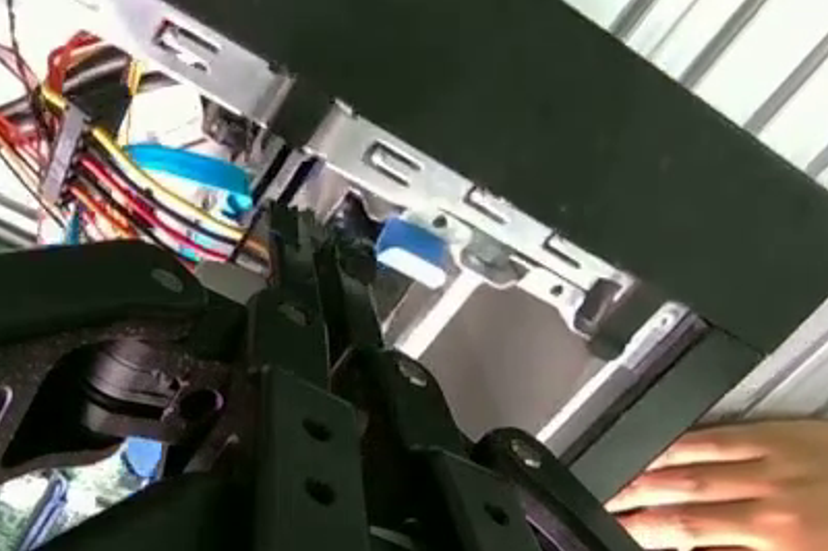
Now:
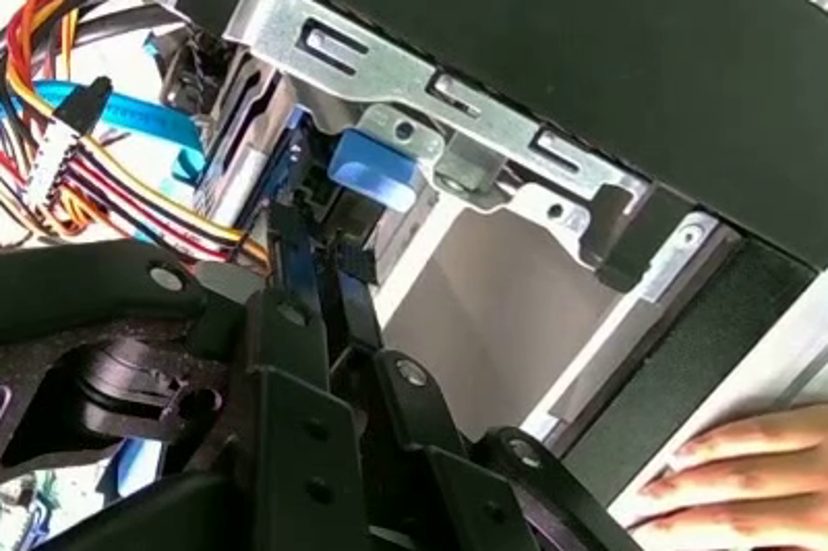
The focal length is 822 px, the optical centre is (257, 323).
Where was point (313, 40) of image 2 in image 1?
[377, 157]
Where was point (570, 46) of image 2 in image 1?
[582, 177]
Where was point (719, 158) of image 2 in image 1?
[693, 266]
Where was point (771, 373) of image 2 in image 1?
hidden
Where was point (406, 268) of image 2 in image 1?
[431, 323]
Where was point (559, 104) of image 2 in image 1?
[570, 220]
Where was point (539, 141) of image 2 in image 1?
[550, 242]
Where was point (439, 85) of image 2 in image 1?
[474, 197]
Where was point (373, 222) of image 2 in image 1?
[405, 288]
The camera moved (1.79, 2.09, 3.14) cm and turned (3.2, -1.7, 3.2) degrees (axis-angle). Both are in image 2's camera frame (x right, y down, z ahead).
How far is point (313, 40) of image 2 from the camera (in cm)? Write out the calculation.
In image 1: (377, 157)
Lens distortion: small
Corrected for the turn = (377, 157) rotated by (-3.2, 1.7, -3.2) degrees = (393, 197)
Parallax in y = 197 - 40 = 157 px
Pixels from centre = 197 - 323 = -126 px
Depth = (focal length * move down - pixels from centre * move ahead) / parallax = (822 * 2.09 - (-126) * 3.14) / 157 = (1717.98 - (-395.64)) / 157 = 2113.62 / 157 = 13.5 cm
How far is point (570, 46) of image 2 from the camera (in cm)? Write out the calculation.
In image 1: (582, 177)
Lens distortion: small
Corrected for the turn = (582, 177) rotated by (-3.2, 1.7, -3.2) degrees = (600, 204)
Parallax in y = 204 - 46 = 158 px
Pixels from centre = 204 - 323 = -119 px
Depth = (focal length * move down - pixels from centre * move ahead) / parallax = (822 * 2.09 - (-119) * 3.14) / 158 = (1717.98 - (-373.66)) / 158 = 2091.64 / 158 = 13.2 cm
